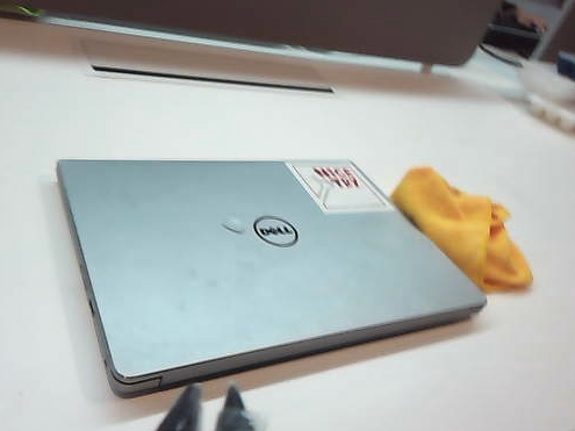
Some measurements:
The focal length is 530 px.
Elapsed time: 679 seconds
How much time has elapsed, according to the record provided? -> The elapsed time is 679 seconds.
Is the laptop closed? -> Yes, it is closed.
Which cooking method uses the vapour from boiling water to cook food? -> Steaming
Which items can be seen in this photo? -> A laptop, a cloth, and part of a monitor
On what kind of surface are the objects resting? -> The objects are resting on a white, flat tabletop.
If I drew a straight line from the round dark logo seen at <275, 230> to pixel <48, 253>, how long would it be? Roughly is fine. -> 18cm
